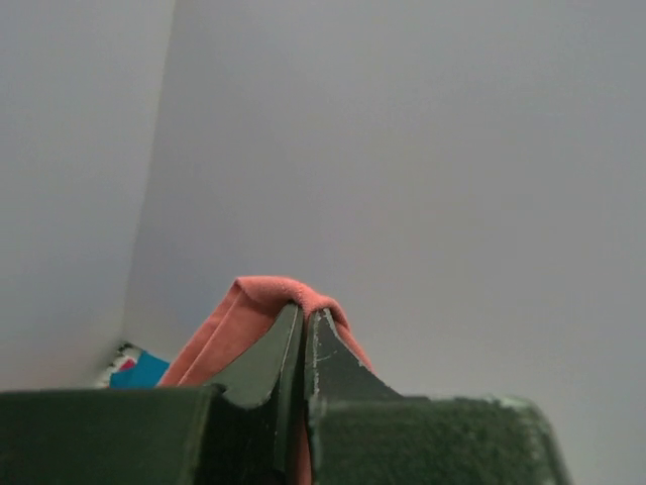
1. Looking at this photo, would you say the surface at (73, 308) is nearer to the camera than the surface at (176, 467)? True or false?
false
2. Depth comparison between the surface at (111, 33) and the surface at (286, 68): which is farther?
the surface at (286, 68)
3. Ranking the surface at (327, 371) and the surface at (363, 97) by distance from the camera, which comes out farther?
the surface at (363, 97)
4. Need depth of the surface at (276, 148) from the camera. I need it in millimeters.
~602 millimetres
